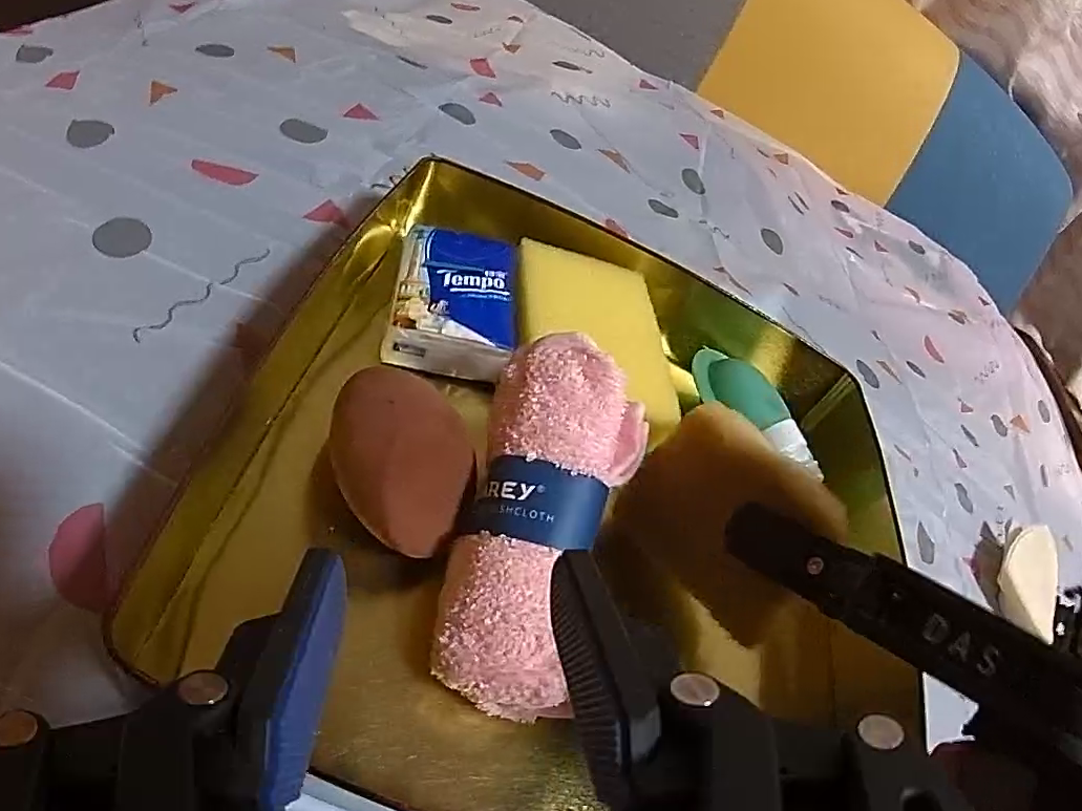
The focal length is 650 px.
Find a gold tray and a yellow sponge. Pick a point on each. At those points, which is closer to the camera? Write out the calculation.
Gold tray: pixel (399, 739), depth ~ 17.6 cm
Yellow sponge: pixel (568, 290), depth ~ 28.9 cm
Compare the depths: 17.6 < 28.9
Closer to the camera: gold tray
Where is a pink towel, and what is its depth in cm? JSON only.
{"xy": [556, 407], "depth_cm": 20.7}
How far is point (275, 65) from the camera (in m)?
0.431
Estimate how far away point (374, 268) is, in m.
0.302
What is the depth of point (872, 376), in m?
0.463
